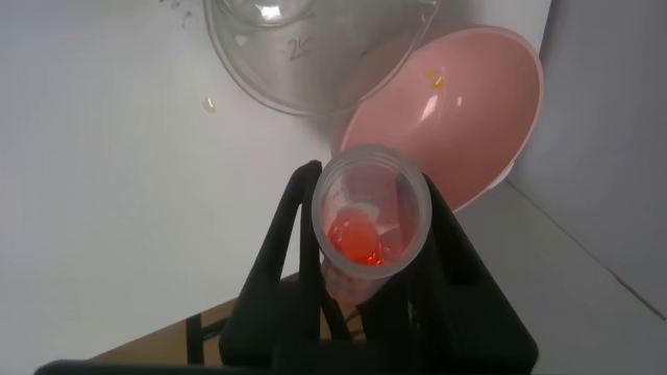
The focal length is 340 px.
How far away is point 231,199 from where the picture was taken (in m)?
0.28

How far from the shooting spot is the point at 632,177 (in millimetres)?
266

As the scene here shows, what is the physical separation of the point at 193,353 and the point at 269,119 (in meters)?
0.79

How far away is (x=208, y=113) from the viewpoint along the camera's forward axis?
0.753 ft

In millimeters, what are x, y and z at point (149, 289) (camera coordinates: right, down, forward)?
(-171, 92, 317)

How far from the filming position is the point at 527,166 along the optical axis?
37.6cm

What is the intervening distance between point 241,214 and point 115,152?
0.11 meters

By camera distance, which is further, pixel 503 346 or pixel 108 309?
pixel 108 309

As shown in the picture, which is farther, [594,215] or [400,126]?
[594,215]

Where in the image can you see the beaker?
[312,52]

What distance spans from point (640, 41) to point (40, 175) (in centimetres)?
40.3

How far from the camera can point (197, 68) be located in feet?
0.69

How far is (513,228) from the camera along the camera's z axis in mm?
451

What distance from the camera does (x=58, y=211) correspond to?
23.8 centimetres

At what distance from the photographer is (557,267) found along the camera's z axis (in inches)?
15.67

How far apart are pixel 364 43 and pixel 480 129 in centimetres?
11.5

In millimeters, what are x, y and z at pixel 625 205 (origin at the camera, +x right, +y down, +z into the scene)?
(248, 12, 281)

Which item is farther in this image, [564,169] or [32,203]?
[564,169]
